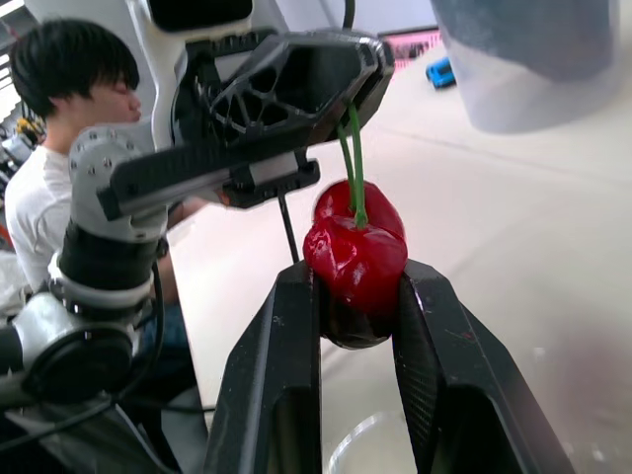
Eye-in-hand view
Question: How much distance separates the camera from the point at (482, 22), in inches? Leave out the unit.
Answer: 15.3

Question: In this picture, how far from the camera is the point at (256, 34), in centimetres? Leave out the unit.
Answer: 14.8

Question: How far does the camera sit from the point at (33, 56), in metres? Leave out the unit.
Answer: 0.764

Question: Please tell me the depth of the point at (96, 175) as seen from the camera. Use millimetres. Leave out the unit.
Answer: 219

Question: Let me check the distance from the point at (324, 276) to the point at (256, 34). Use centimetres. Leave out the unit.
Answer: 11.2

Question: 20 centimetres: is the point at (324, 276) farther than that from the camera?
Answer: Nope.

